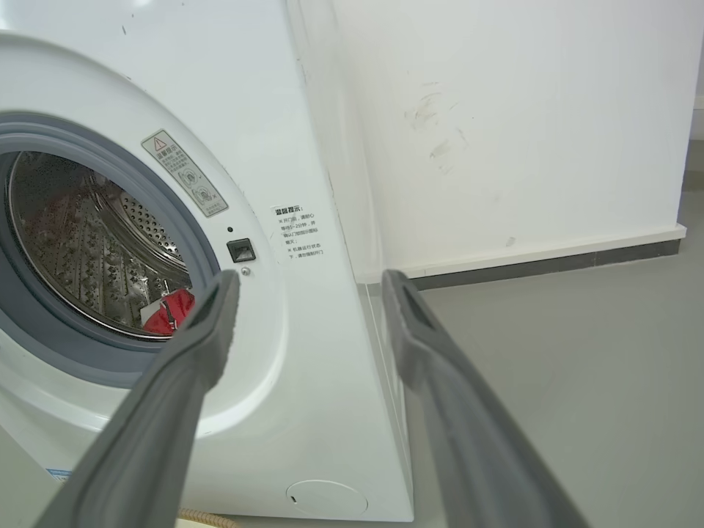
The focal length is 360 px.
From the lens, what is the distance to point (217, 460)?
479mm

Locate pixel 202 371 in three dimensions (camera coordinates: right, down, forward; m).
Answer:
(-0.034, 0.024, 0.078)

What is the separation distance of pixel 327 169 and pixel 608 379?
685 mm

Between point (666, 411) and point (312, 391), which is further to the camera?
point (666, 411)

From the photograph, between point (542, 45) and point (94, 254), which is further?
point (542, 45)

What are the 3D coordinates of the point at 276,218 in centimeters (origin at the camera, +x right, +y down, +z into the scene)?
(-6.1, -3.8, 28.8)

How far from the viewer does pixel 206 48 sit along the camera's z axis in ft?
0.745

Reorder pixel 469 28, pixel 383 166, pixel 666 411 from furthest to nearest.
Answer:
pixel 383 166 → pixel 469 28 → pixel 666 411

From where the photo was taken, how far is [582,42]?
72.8 centimetres

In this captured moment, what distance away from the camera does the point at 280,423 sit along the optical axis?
425 millimetres

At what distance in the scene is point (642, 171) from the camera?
33.14 inches

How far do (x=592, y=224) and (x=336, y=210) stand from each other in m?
0.845

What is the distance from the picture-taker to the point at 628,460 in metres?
0.561

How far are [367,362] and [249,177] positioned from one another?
0.692 feet

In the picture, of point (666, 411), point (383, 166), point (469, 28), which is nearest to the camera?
point (666, 411)

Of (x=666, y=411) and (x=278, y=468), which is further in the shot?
(x=666, y=411)

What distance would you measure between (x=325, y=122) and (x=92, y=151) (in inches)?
8.01

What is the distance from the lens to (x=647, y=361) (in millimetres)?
701

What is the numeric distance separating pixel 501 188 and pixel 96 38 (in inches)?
33.01

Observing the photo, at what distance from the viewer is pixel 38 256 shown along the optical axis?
1.533 feet

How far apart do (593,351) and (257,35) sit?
0.804 metres

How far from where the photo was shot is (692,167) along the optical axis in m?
1.168

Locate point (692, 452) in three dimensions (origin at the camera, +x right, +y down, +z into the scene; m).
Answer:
(0.484, 0.269, 0.550)
